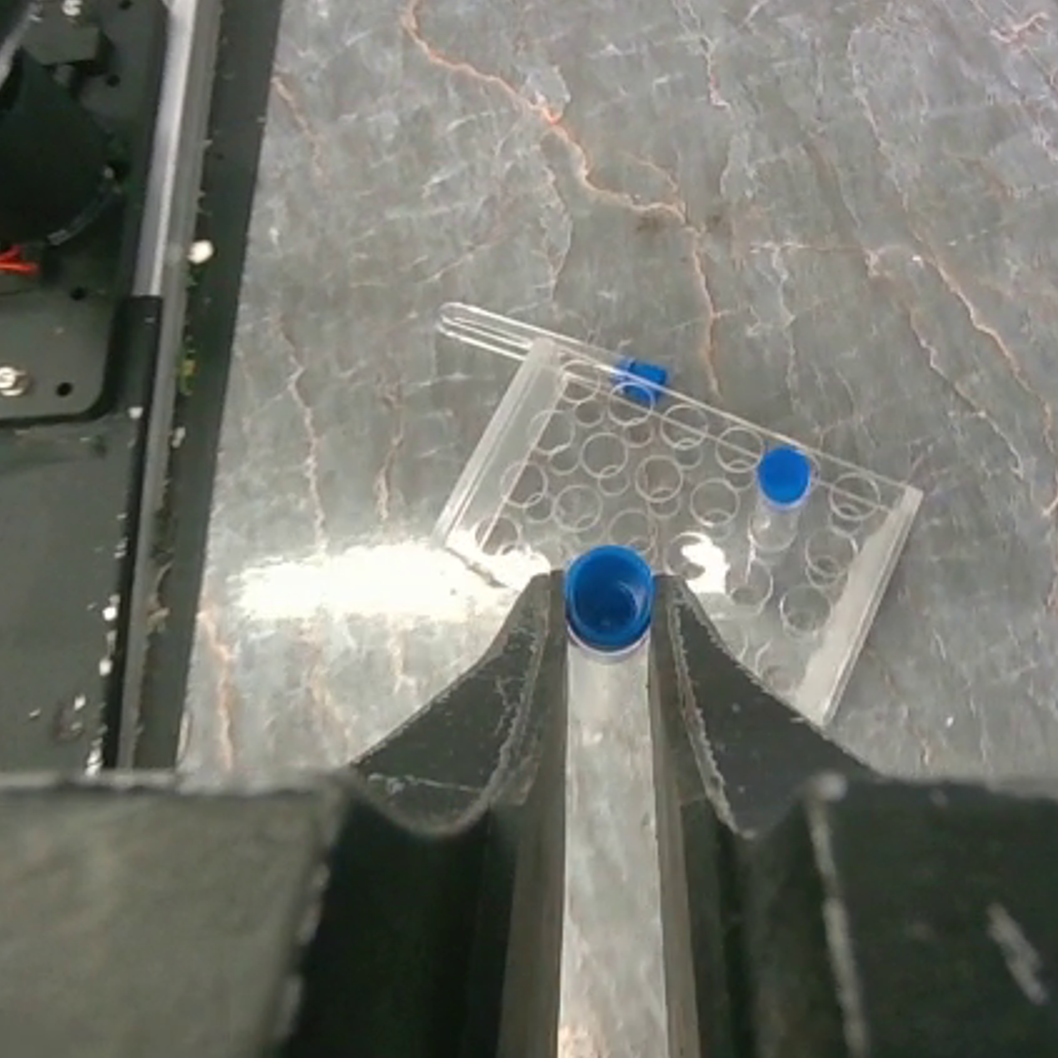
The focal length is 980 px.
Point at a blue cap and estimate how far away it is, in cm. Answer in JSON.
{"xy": [611, 579], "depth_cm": 13.3}
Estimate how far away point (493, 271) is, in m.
0.371
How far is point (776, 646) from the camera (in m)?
0.315
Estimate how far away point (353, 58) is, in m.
0.410
